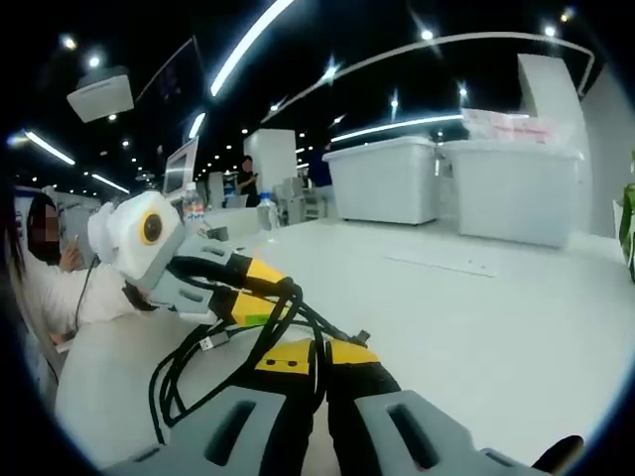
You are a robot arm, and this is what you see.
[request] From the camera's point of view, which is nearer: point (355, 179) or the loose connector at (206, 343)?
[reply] The closer one is the loose connector at (206, 343).
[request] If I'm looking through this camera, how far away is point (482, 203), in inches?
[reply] That's 16.1 in.
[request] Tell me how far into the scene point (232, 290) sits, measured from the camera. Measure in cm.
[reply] It's roughly 15.8 cm from the lens.
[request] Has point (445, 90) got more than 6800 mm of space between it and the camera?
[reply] no
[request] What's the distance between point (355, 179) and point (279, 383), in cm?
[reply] About 73.3 cm, straight-line.
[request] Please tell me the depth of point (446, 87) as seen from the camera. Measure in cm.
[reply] Somewhere near 267.7 cm.
